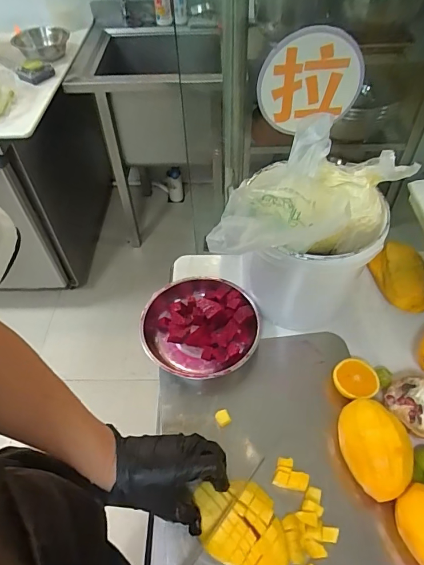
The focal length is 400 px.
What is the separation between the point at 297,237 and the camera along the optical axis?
42.2 centimetres

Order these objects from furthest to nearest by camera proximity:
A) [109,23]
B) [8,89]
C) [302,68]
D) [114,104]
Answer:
[109,23], [114,104], [8,89], [302,68]

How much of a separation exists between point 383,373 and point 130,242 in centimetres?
167.2

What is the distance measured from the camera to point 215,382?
608mm

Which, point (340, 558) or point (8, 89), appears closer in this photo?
point (340, 558)

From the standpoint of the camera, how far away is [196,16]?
175.1cm

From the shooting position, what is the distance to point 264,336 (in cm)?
65.0

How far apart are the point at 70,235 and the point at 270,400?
135.9 cm

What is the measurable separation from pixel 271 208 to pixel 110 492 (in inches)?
15.09

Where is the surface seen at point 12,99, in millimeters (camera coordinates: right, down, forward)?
(-617, -566, 1229)

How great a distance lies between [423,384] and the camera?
20.97 inches

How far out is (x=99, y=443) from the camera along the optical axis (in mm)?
438

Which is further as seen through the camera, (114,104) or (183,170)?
(183,170)

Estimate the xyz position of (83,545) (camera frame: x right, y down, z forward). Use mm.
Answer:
(-177, 361, 545)

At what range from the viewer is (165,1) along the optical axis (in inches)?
68.36

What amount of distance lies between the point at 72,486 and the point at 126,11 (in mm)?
1908

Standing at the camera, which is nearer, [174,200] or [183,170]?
[183,170]

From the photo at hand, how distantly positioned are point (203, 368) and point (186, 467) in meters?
0.165

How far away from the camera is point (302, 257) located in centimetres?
49.5

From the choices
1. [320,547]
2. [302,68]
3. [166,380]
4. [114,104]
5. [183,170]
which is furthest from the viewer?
[183,170]

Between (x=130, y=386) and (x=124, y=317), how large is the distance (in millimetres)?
355

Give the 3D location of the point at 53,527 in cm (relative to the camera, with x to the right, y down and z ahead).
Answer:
(-18.7, 28.9, 46.9)

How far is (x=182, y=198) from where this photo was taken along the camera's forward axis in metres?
2.279
